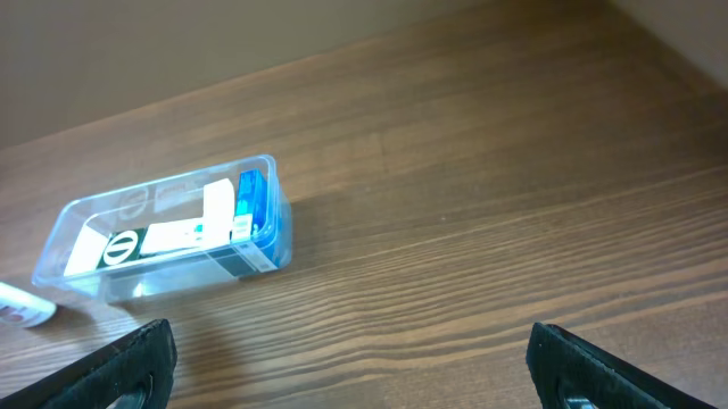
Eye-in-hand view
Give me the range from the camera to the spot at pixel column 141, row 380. 8.0 cm
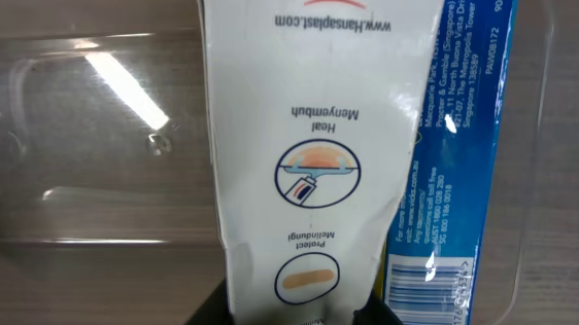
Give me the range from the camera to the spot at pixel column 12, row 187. 19.8 cm
